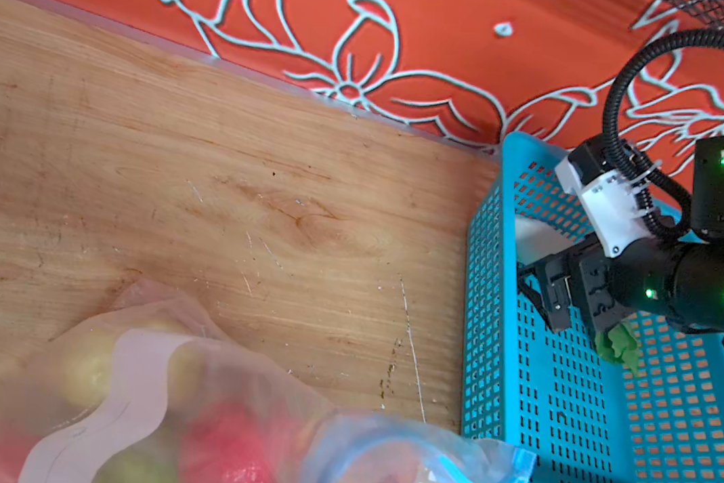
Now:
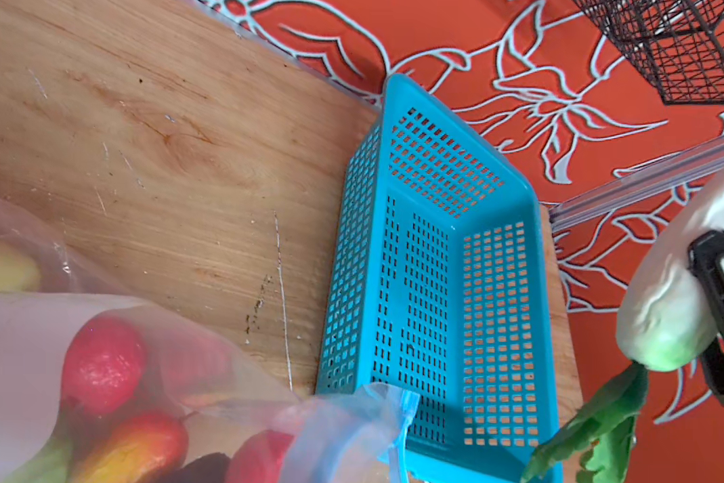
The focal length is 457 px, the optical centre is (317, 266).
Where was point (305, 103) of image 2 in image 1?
[421, 166]
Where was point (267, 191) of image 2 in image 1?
[392, 256]
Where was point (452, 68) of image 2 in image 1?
[575, 106]
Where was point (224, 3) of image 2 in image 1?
[340, 90]
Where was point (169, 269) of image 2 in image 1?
[307, 340]
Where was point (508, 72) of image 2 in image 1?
[643, 99]
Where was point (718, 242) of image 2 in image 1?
moved
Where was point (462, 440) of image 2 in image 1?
out of view
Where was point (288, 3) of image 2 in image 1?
[398, 79]
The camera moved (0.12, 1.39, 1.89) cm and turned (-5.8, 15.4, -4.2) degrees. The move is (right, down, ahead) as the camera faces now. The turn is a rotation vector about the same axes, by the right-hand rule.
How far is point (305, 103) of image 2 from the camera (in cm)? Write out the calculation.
In image 1: (421, 166)
Lens distortion: small, but non-square pixels can throw off triangulation
Estimated depth ~ 52.8 cm
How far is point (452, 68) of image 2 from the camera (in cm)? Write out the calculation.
In image 1: (575, 106)
Lens distortion: small, but non-square pixels can throw off triangulation
Estimated depth ~ 58.1 cm
